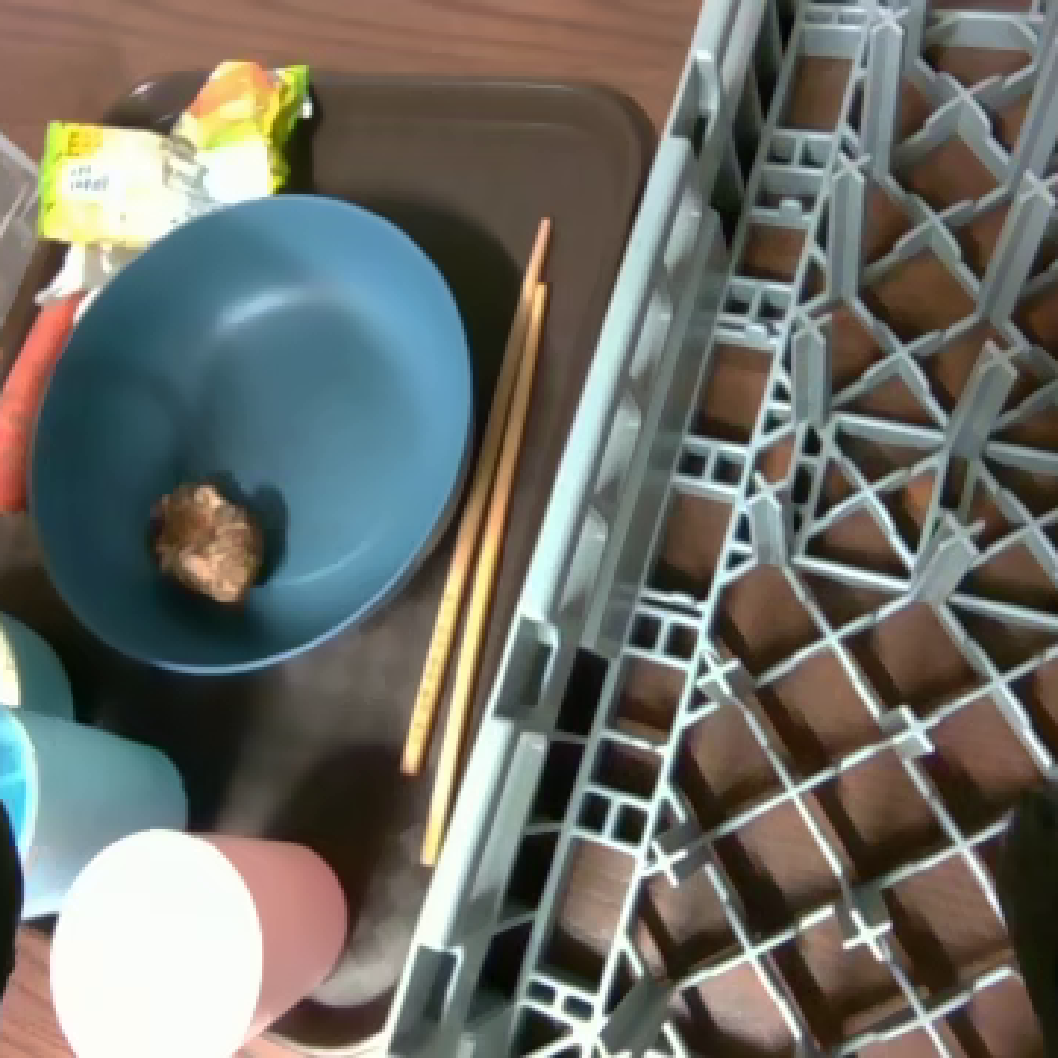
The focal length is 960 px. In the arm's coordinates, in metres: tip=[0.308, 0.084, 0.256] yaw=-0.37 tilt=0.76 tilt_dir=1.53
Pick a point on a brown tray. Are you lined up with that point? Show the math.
Brown tray: at (462, 157)
Where the gripper would land if it went straight down: (732, 825)
Gap right in the image ≈ -0.107 m
Gap up in the image ≈ 0.293 m
Image right, in the arm's axes = (cos(yaw), sin(yaw)) = (cos(-0.37), sin(-0.37)) = (0.932, -0.362)
Image up, in the arm's axes = (-sin(yaw), cos(yaw)) = (0.362, 0.932)
Move = gap right × image right + gap up × image up = -0.107 × (0.932, -0.362) + 0.293 × (0.362, 0.932) = (0.006, 0.312) m
New position = tip + move = (0.308, 0.084) + (0.006, 0.312) = (0.314, 0.396) m
Length of the move = √(0.006² + 0.312²) = 0.312 m
Lined up (within 0.02 m)? 0.312 ≥ 0.02, so no
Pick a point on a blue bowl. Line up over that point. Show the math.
Blue bowl: at (263, 371)
Where the gripper would land if it went straight down: (732, 825)
Gap right in the image ≈ -0.202 m
Gap up in the image ≈ 0.196 m
Image right, in the arm's axes = (cos(yaw), sin(yaw)) = (cos(-0.37), sin(-0.37)) = (0.932, -0.362)
Image up, in the arm's axes = (-sin(yaw), cos(yaw)) = (0.362, 0.932)
Move = gap right × image right + gap up × image up = -0.202 × (0.932, -0.362) + 0.196 × (0.362, 0.932) = (-0.117, 0.256) m
New position = tip + move = (0.308, 0.084) + (-0.117, 0.256) = (0.191, 0.340) m
Length of the move = √((-0.117)² + 0.256²) = 0.281 m
Lined up before moving (within 0.02 m)? 0.281 ≥ 0.02, so no
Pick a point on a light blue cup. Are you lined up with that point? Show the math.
Light blue cup: at (86, 783)
Where the gripper would land if it went straight down: (732, 825)
Gap right in the image ≈ -0.223 m
Gap up in the image ≈ 0.011 m
Image right, in the arm's axes = (cos(yaw), sin(yaw)) = (cos(-0.37), sin(-0.37)) = (0.932, -0.362)
Image up, in the arm's axes = (-sin(yaw), cos(yaw)) = (0.362, 0.932)
Move = gap right × image right + gap up × image up = -0.223 × (0.932, -0.362) + 0.011 × (0.362, 0.932) = (-0.204, 0.091) m
New position = tip + move = (0.308, 0.084) + (-0.204, 0.091) = (0.104, 0.175) m
Length of the move = √((-0.204)² + 0.091²) = 0.223 m
Lined up (within 0.02 m)? 0.223 ≥ 0.02, so no
